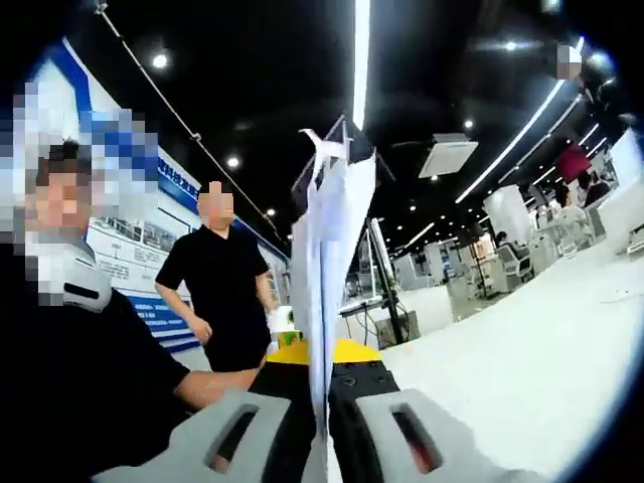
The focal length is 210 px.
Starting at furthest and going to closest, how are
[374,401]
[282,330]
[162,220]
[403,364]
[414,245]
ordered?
[414,245]
[162,220]
[403,364]
[282,330]
[374,401]

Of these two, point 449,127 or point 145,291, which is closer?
point 145,291

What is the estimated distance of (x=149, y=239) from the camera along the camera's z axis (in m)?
1.226

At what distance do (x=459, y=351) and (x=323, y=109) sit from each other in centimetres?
254.1

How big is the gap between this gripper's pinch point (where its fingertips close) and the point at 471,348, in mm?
351

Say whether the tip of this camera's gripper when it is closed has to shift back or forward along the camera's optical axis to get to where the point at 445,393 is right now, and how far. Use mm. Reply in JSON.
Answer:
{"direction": "forward", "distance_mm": 68}

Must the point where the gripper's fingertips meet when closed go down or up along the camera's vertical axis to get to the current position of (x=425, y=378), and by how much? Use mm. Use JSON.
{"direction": "down", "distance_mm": 163}

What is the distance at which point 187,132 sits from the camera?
170.8cm

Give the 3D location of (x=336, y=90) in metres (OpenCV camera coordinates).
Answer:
(0.155, -1.694, 1.868)

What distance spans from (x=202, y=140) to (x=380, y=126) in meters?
2.266

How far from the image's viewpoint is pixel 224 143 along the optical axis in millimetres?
2232

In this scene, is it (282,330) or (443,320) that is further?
(443,320)

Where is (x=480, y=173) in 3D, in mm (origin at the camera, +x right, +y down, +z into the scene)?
(3544, -1601, 3589)

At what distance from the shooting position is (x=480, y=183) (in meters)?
3.924

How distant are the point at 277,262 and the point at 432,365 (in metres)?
4.990

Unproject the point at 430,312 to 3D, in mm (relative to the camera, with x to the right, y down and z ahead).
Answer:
(998, 627, 1718)

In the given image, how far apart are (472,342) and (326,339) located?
0.427m

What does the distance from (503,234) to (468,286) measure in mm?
1667

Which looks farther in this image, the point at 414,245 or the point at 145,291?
the point at 414,245

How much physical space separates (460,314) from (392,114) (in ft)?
10.831

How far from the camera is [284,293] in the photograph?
15.988 ft

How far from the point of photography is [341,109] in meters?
2.138

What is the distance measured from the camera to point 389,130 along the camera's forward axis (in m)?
2.492

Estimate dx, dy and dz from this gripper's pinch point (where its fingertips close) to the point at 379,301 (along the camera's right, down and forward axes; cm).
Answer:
(18.2, 13.5, 55.3)

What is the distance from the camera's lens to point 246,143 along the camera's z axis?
7.726 feet

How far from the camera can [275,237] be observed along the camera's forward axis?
16.613 ft

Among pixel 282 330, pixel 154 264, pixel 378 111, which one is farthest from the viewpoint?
pixel 378 111
